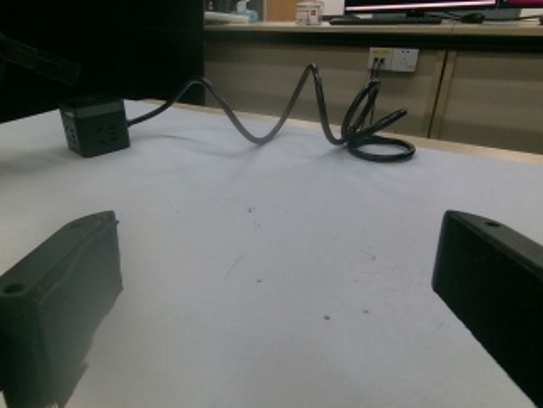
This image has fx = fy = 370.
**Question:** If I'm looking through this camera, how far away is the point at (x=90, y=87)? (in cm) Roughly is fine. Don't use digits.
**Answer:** one hundred one centimetres

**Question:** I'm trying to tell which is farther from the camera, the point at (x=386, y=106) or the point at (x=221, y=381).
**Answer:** the point at (x=386, y=106)

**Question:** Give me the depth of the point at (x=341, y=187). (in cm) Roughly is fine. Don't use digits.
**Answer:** thirty-four centimetres

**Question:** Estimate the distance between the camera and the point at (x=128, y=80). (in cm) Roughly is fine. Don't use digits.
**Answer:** one hundred twelve centimetres

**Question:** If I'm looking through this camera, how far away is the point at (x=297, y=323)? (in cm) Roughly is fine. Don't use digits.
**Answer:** twenty centimetres

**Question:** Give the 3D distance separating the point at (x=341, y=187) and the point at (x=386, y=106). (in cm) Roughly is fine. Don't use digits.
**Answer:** one hundred twenty-eight centimetres

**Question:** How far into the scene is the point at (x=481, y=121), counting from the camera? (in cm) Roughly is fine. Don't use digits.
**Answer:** one hundred thirty-eight centimetres

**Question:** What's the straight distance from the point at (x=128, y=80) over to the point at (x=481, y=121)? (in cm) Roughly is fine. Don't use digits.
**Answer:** one hundred twenty-three centimetres

